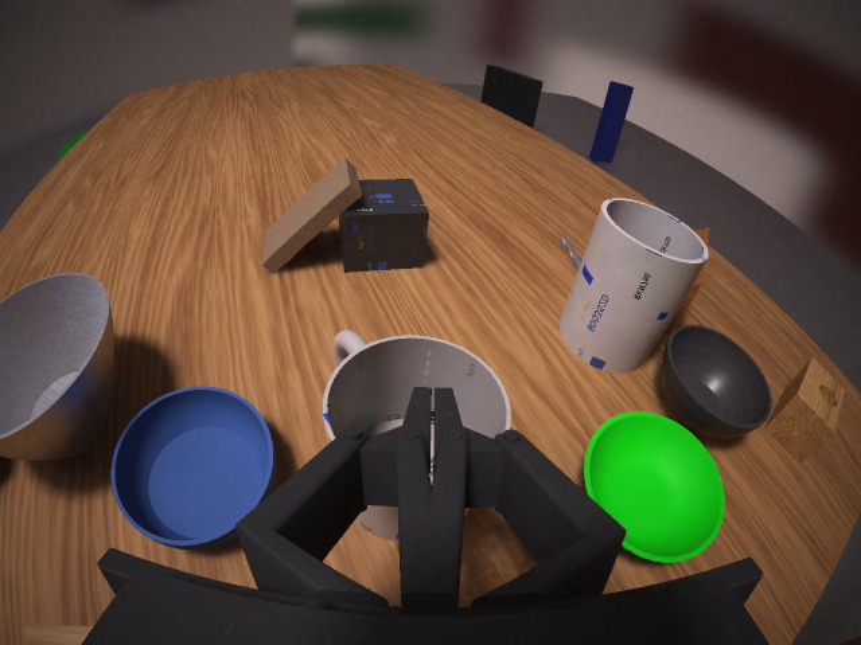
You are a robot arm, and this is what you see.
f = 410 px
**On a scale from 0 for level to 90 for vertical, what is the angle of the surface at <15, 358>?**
63 deg.

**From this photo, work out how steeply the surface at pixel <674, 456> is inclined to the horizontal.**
50 deg.

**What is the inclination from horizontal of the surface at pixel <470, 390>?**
90 deg.

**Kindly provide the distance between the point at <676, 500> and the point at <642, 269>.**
13.8 centimeters.

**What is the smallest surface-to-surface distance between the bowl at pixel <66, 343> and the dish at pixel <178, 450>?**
2.0 centimeters.

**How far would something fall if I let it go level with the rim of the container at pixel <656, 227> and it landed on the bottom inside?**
9.4 centimeters.

